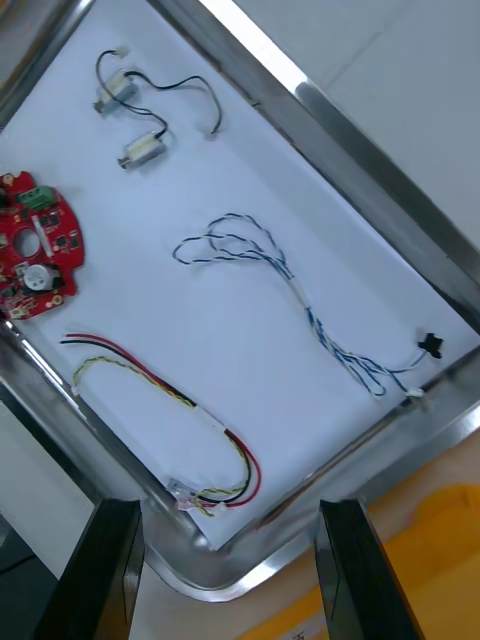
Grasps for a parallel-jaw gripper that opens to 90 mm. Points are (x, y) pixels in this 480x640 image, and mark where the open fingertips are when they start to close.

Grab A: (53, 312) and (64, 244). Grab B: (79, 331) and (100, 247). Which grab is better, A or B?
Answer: A

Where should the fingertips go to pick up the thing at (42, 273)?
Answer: [[48, 248], [51, 306]]

